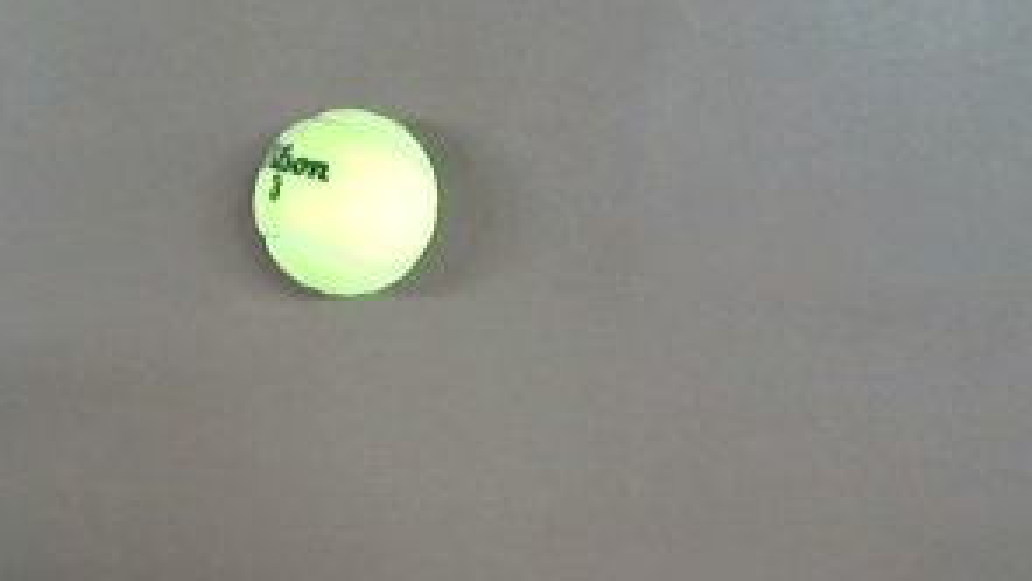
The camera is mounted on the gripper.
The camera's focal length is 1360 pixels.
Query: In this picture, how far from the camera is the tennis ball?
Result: 477 mm
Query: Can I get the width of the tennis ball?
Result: 67 mm
